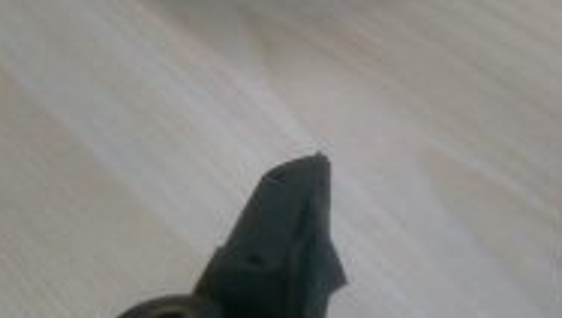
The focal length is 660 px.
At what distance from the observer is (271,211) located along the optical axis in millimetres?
88

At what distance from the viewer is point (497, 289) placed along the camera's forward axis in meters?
0.161

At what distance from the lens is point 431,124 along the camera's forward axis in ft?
0.622

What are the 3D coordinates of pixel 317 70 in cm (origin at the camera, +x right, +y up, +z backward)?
(1.2, 2.8, -20.8)

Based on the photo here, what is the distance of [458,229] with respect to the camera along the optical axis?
0.561ft

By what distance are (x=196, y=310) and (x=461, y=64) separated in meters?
0.150

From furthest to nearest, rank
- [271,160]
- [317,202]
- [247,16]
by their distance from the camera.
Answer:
[247,16], [271,160], [317,202]

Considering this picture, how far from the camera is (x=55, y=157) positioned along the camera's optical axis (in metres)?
0.211

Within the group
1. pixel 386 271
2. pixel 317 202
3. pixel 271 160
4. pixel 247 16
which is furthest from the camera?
pixel 247 16

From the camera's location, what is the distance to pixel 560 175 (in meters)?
0.173

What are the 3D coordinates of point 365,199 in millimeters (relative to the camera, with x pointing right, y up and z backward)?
(24, -11, -182)

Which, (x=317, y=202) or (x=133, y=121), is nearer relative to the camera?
(x=317, y=202)

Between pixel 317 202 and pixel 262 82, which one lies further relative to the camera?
pixel 262 82

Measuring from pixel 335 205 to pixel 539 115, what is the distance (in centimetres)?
6.6

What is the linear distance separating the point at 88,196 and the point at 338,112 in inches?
3.01

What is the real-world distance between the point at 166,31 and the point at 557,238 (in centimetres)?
14.3

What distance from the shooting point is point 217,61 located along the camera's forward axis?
21.8cm

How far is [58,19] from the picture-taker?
241 millimetres

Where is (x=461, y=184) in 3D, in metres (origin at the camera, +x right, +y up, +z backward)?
(0.051, -0.007, -0.178)

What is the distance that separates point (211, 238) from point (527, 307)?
87mm

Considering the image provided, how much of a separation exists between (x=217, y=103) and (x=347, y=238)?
0.205ft

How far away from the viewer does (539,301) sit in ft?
0.515

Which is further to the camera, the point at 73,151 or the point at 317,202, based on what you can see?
the point at 73,151
